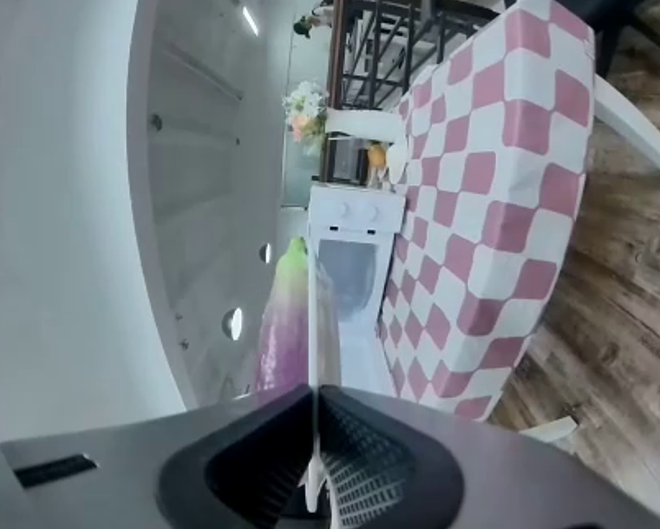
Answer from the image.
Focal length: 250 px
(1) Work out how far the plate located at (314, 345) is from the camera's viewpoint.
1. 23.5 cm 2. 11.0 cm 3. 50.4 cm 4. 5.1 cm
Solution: 2
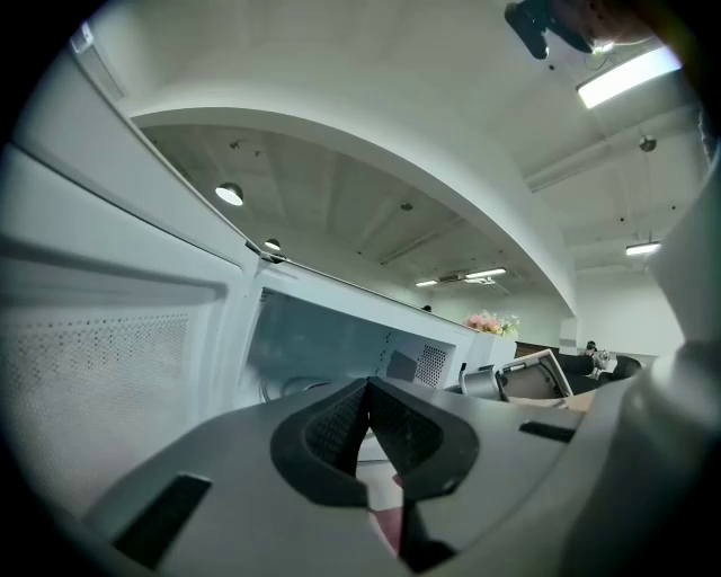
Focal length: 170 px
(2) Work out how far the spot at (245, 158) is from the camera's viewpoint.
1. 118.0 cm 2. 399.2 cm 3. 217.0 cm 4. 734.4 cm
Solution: 3
